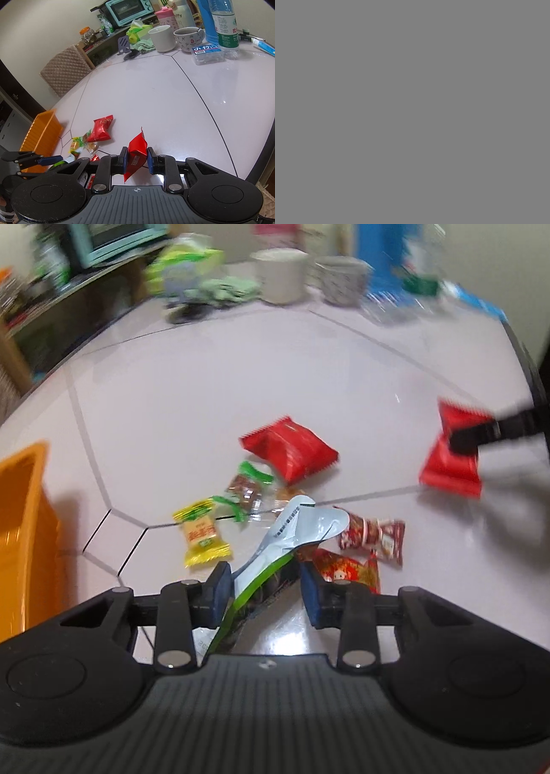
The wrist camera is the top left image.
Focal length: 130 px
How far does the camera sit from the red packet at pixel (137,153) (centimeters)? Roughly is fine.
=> approx. 13 cm
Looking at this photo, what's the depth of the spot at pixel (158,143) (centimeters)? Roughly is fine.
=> approx. 21 cm
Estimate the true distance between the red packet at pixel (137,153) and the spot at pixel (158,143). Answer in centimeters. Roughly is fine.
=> approx. 10 cm
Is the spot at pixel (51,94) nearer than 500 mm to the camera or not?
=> no
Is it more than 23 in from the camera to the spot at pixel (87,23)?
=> yes
